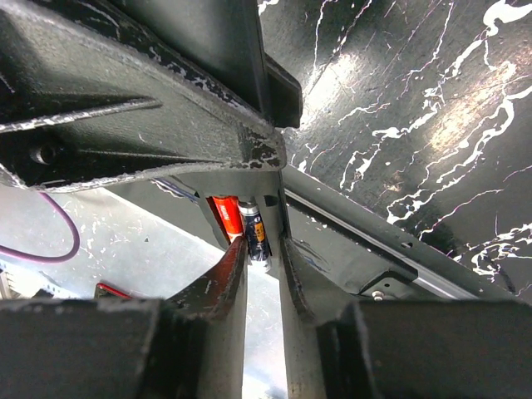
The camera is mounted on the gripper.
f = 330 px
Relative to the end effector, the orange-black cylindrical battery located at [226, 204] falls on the left.
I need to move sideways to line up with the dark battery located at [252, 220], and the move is 5 millimeters to the left.
